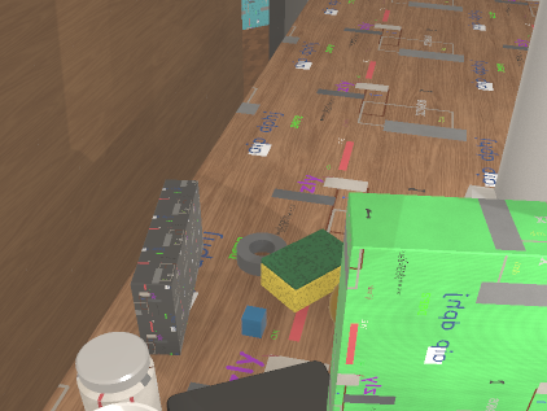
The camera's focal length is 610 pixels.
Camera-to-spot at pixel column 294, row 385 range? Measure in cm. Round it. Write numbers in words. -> fifty-seven centimetres
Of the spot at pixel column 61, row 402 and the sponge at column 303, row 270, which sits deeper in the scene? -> the sponge at column 303, row 270
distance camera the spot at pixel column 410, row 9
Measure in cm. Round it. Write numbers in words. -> one hundred sixty centimetres
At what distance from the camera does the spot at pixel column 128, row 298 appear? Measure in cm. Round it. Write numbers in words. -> sixty-nine centimetres
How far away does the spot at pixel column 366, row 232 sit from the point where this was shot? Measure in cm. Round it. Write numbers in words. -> thirty-two centimetres
